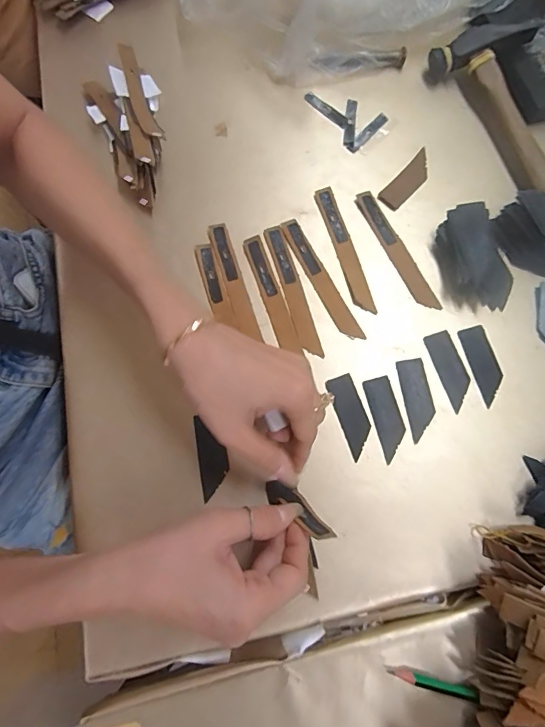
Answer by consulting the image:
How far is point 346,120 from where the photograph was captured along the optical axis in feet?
1.36

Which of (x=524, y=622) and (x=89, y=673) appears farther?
(x=89, y=673)

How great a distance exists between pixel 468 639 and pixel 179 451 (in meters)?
0.24

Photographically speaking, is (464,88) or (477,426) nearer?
(477,426)

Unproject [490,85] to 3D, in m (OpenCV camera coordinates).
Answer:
(0.210, -0.268, 0.406)

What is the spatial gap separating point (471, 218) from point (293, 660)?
36.3cm

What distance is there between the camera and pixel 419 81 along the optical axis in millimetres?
431

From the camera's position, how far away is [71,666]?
3.150ft

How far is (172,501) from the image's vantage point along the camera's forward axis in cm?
32.9

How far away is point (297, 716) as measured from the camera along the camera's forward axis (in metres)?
0.30

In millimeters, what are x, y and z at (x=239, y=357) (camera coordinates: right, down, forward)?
(-22, -5, 284)

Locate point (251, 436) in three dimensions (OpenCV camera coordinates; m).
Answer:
(-0.014, 0.047, 0.288)

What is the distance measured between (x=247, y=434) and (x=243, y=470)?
6.6 cm

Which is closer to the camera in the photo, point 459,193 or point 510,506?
point 510,506

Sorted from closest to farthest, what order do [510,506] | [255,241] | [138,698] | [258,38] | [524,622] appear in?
[524,622] < [138,698] < [510,506] < [255,241] < [258,38]

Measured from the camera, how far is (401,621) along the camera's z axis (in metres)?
0.32

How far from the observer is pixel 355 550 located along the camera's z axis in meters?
0.33

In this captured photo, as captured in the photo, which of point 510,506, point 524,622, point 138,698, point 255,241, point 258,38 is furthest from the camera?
point 258,38

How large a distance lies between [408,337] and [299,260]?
0.12 meters

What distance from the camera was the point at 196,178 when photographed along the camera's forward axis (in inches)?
16.05

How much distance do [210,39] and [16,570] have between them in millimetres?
508

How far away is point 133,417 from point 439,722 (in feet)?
0.98

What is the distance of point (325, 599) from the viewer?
32.0 centimetres
